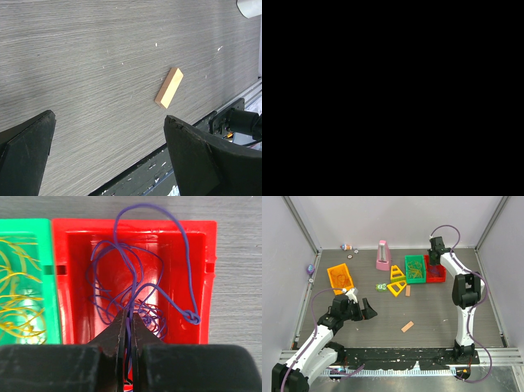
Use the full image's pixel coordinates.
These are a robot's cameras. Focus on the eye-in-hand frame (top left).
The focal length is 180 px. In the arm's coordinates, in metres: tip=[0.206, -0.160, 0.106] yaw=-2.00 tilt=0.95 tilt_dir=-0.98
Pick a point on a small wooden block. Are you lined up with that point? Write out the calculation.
Small wooden block: pixel (169, 88)
Going straight down, the gripper lands at: (63, 102)
Error right in the image ≈ 0.188 m
Error up in the image ≈ 0.011 m
Image right, in the arm's axes = (cos(yaw), sin(yaw)) = (cos(-2.00), sin(-2.00)) = (-0.416, -0.909)
Image up, in the arm's axes = (-sin(yaw), cos(yaw)) = (0.909, -0.416)
Move = error right × image right + error up × image up = 0.188 × (-0.416, -0.909) + 0.011 × (0.909, -0.416) = (-0.068, -0.175) m
Target = tip + move = (0.206, -0.160) + (-0.068, -0.175) = (0.138, -0.335) m
Length of the move = √((-0.068)² + (-0.175)²) = 0.188 m
Lined up (within 0.02 m)? 0.188 ≥ 0.02, so no
